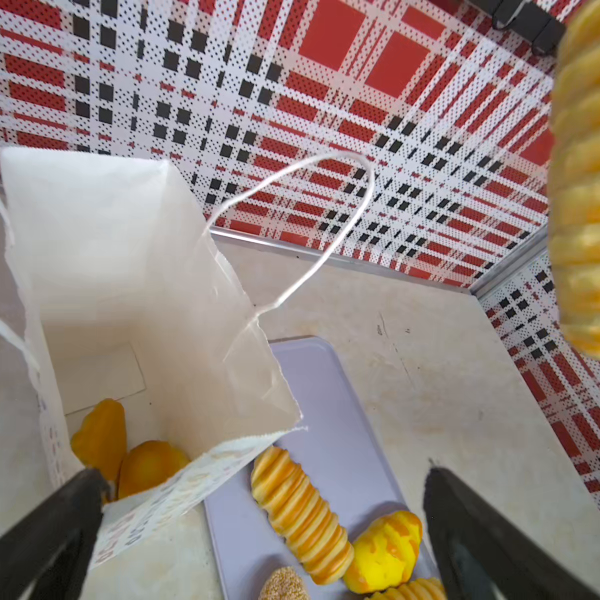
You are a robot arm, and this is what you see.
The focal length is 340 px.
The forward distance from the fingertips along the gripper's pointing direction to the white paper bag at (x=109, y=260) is 23.6 centimeters.
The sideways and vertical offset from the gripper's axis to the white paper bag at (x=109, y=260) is 14.0 centimeters left and 2.6 centimeters down.
